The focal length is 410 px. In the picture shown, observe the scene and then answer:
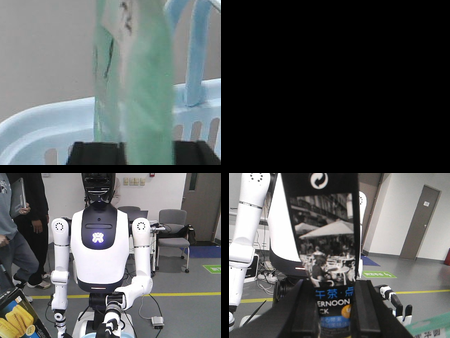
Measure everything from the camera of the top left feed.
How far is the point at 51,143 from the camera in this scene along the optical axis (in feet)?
0.951

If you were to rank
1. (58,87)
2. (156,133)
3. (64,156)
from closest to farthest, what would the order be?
1. (156,133)
2. (64,156)
3. (58,87)

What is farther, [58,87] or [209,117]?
[58,87]

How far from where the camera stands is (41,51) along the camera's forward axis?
1.468 metres

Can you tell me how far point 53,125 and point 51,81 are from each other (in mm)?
1099

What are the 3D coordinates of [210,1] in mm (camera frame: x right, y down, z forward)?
(60, -49, 241)

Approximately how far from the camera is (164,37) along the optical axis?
0.313ft

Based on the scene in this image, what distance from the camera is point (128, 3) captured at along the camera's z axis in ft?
0.336

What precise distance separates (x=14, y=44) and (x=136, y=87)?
1.434m

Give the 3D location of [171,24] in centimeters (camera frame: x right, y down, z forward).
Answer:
(3.8, -3.6, 25.1)

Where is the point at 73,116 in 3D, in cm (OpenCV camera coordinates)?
(-2.6, 2.4, 29.2)

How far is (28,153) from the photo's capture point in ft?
0.920

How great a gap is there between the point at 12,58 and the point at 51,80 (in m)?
0.167

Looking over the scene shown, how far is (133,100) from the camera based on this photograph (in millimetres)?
92

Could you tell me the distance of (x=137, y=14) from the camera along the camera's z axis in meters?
0.098

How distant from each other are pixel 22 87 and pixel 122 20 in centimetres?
127.4

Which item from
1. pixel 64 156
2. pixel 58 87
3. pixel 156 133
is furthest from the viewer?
pixel 58 87

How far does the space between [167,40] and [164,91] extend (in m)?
0.012

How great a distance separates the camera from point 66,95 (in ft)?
4.401

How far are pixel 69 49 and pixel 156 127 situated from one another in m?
1.409

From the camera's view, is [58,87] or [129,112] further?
[58,87]

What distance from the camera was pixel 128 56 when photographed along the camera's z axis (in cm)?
10.0

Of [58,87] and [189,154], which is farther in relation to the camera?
[58,87]
